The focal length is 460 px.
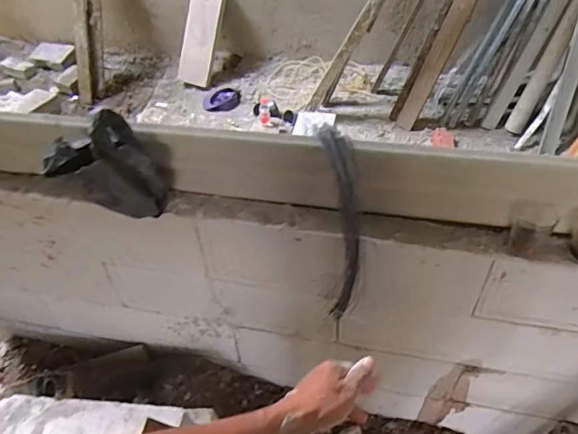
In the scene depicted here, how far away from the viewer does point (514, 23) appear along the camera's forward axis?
239.4cm

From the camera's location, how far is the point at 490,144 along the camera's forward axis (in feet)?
8.027

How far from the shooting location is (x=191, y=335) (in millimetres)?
1341

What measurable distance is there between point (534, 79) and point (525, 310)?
1.877 metres

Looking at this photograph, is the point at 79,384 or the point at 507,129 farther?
the point at 507,129

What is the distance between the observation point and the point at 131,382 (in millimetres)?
1394

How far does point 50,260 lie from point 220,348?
525mm

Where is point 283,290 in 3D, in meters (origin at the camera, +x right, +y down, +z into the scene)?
(-0.012, 0.178, 1.129)

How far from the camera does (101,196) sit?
91.6 cm

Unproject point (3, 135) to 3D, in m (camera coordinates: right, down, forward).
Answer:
(-0.670, -0.190, 1.085)

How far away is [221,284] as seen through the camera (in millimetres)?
1148

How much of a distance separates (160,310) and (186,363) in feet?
0.716

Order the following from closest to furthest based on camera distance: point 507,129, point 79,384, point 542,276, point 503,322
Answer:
point 542,276 < point 503,322 < point 79,384 < point 507,129

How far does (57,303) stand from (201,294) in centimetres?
51.2

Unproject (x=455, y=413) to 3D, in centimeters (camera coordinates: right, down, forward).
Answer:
(47.4, 56.0, 132.0)

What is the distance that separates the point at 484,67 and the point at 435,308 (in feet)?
6.410

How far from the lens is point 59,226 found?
111.7cm

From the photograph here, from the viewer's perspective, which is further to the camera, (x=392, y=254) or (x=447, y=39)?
(x=447, y=39)

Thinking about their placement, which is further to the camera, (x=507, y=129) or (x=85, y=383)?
(x=507, y=129)

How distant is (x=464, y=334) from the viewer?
1078mm

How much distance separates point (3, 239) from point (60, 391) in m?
0.496

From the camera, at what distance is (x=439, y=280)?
95.7cm

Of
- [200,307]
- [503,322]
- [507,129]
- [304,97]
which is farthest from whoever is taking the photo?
[304,97]
